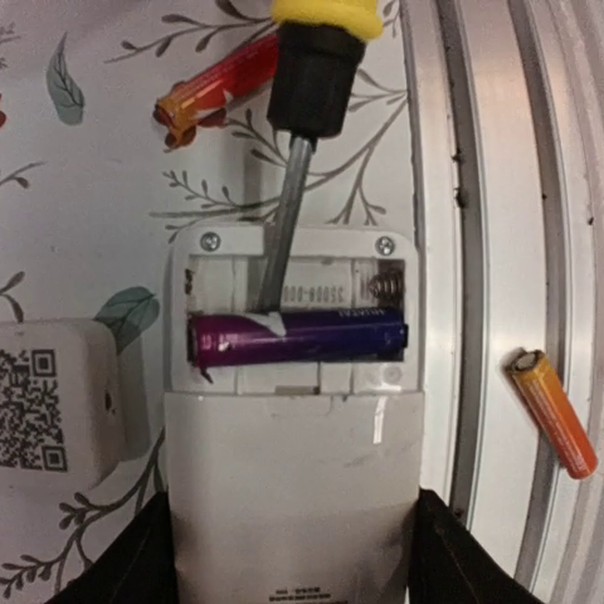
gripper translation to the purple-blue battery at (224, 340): Left by 0.5 in; up by 1.7 in; forward by 0.3 in
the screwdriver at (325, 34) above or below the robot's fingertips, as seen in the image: Above
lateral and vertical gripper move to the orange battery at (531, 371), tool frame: Right by 2.3 in; up by 1.2 in
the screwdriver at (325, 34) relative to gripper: Right by 0.2 in; up by 3.9 in; forward by 0.3 in
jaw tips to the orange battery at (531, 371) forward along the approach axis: 0.6 in
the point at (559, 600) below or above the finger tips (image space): Below
